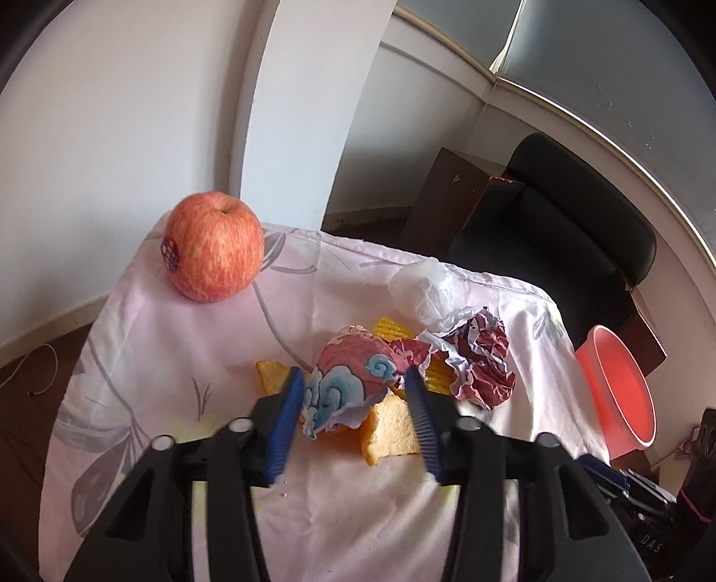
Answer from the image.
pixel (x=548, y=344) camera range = 285 millimeters
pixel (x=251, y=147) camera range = 493 millimeters
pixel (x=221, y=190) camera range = 623 millimeters
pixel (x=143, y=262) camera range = 184 millimeters
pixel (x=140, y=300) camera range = 163 millimeters
